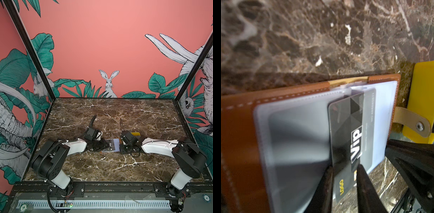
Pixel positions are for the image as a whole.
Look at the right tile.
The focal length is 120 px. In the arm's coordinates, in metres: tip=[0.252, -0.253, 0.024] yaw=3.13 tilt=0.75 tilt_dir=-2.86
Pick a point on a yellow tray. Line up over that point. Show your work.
Yellow tray: at (423, 92)
Spot straight below the gripper: (340, 169)
Offset right in the picture ~ 0.150 m
Offset up in the picture ~ 0.042 m
Picture right, in the arm's axes = (cos(yaw), sin(yaw)) = (cos(3.13), sin(3.13)) = (-1.000, 0.012)
Picture up, in the arm's axes = (-sin(yaw), cos(yaw)) = (-0.012, -1.000)
Move = offset right * picture right + offset up * picture up = 0.150 * (-1.000, 0.012) + 0.042 * (-0.012, -1.000) = (-0.151, -0.040) m
New position = tip + move = (0.252, -0.253) + (-0.151, -0.040) = (0.101, -0.293) m
Length of the move = sqrt((-0.151)**2 + (-0.040)**2) = 0.156 m
Lined up to begin with (within 0.02 m)? 0.156 >= 0.02, so no
